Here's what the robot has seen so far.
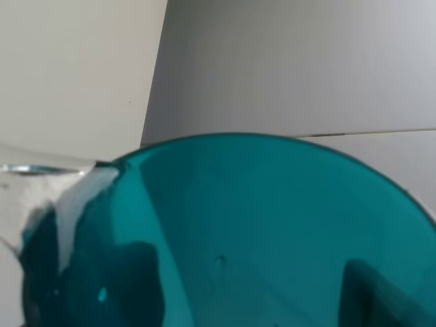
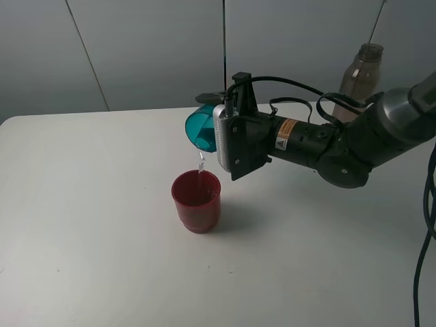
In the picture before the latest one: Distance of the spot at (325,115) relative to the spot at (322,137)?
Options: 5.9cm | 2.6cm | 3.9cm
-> 3.9cm
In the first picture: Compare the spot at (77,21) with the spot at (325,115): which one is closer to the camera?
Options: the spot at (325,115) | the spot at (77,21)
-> the spot at (77,21)
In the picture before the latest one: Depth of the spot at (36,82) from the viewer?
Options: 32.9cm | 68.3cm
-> 32.9cm
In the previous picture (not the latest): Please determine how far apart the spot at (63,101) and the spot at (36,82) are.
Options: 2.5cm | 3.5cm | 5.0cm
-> 3.5cm
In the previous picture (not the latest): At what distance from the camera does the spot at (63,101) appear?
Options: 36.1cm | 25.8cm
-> 36.1cm
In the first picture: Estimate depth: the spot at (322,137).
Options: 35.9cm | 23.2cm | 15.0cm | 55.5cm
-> 55.5cm
